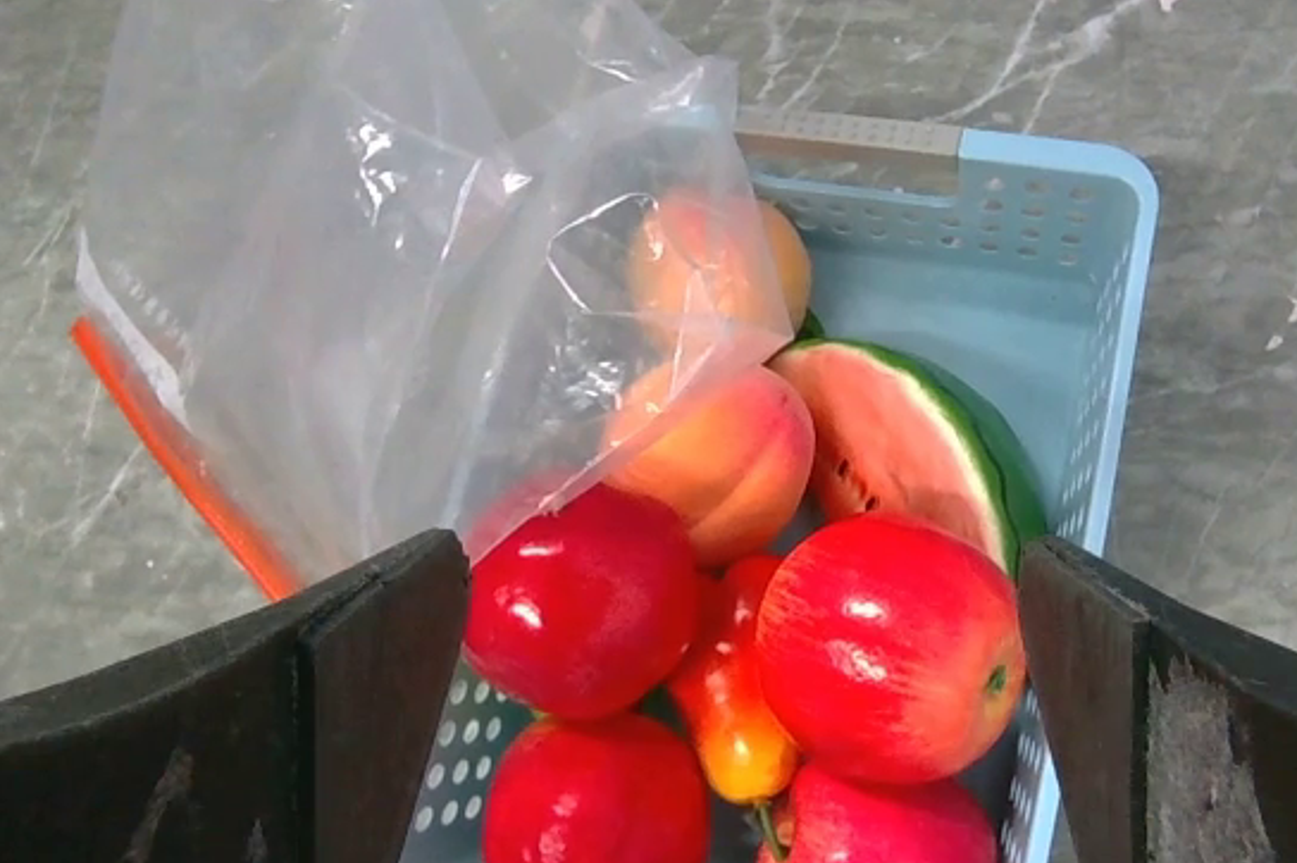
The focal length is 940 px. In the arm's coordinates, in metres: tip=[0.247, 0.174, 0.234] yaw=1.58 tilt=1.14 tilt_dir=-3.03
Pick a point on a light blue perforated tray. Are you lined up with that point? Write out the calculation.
Light blue perforated tray: at (988, 253)
Going straight down, the gripper lands at: (856, 597)
Offset right in the image ≈ 0.041 m
Offset up in the image ≈ 0.138 m
Image right, in the arm's axes = (cos(yaw), sin(yaw)) = (cos(1.58), sin(1.58)) = (-0.009, 1.000)
Image up, in the arm's axes = (-sin(yaw), cos(yaw)) = (-1.000, -0.009)
Move = offset right * image right + offset up * image up = 0.041 * (-0.009, 1.000) + 0.138 * (-1.000, -0.009) = (-0.138, 0.040) m
Goal = tip + move = (0.247, 0.174) + (-0.138, 0.040) = (0.109, 0.214) m
Distance to move = sqrt((-0.138)^2 + 0.040^2) = 0.144 m
Lined up (within 0.02 m)? 0.144 >= 0.02, so no
